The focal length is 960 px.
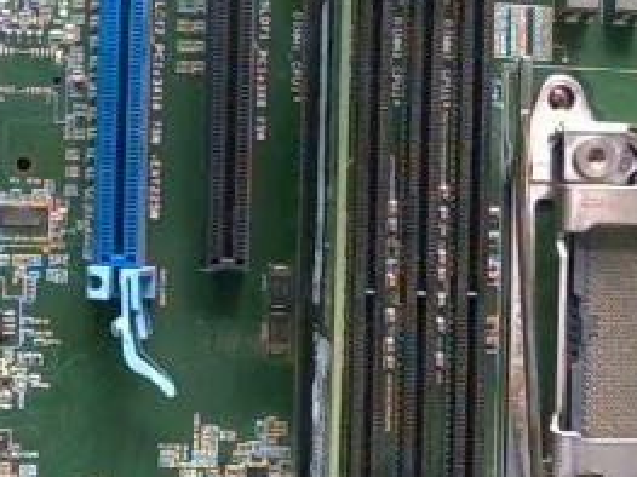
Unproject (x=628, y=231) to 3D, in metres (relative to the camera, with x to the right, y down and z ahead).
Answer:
(0.063, -0.001, 0.194)

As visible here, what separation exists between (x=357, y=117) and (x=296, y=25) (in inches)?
0.88

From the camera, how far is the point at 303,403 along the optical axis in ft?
0.62

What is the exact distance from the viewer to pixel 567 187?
0.19m

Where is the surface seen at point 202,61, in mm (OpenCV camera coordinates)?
(-23, -35, 191)

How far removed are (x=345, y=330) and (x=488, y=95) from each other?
0.181ft

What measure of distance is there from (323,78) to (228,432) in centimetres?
7.1

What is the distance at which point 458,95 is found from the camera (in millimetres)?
194

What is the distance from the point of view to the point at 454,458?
189 mm

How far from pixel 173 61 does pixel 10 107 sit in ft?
0.11

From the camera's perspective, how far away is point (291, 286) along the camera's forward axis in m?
0.19

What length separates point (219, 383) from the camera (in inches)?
7.42

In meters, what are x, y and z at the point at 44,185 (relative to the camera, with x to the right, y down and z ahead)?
(-0.054, -0.010, 0.187)

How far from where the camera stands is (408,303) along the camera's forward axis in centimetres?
19.0

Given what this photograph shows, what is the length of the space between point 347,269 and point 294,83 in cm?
3.9

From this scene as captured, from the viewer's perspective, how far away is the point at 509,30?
19.7 centimetres

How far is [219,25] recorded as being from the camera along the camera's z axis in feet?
0.61

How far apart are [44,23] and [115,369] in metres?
0.07
